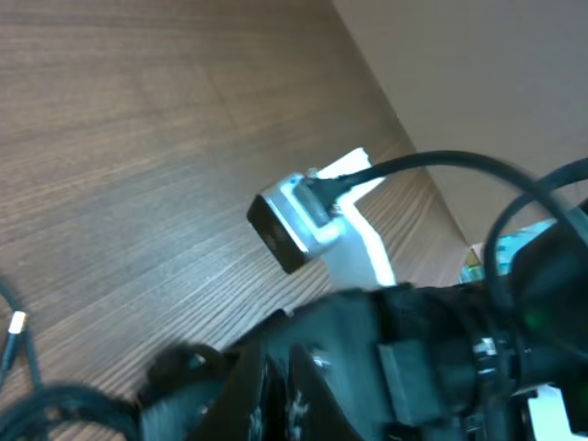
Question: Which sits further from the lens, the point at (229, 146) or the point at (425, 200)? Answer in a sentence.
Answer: Between the point at (425, 200) and the point at (229, 146), the greater distance from the camera belongs to the point at (425, 200).

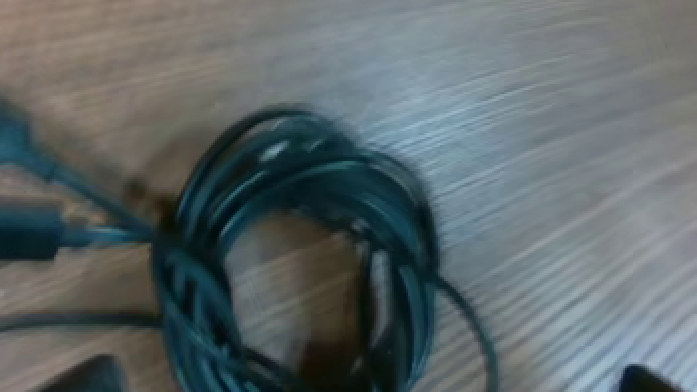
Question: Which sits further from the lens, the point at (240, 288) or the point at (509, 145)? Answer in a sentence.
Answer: Between the point at (509, 145) and the point at (240, 288), the greater distance from the camera belongs to the point at (509, 145).

